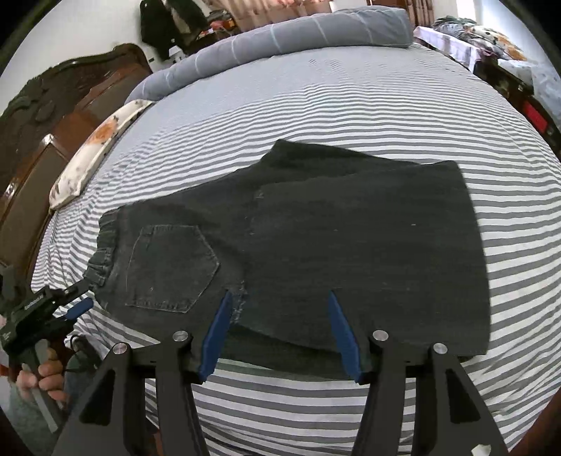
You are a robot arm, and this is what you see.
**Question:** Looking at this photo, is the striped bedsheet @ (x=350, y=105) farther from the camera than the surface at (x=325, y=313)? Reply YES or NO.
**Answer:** YES

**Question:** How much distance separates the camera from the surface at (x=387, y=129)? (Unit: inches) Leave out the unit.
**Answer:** 11

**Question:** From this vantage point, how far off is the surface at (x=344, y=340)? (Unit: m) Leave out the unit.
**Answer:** 0.08

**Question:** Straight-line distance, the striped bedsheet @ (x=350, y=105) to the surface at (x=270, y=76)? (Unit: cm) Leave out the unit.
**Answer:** 34

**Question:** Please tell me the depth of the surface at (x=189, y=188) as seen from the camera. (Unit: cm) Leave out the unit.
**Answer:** 30

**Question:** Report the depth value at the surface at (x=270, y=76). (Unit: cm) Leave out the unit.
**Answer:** 52

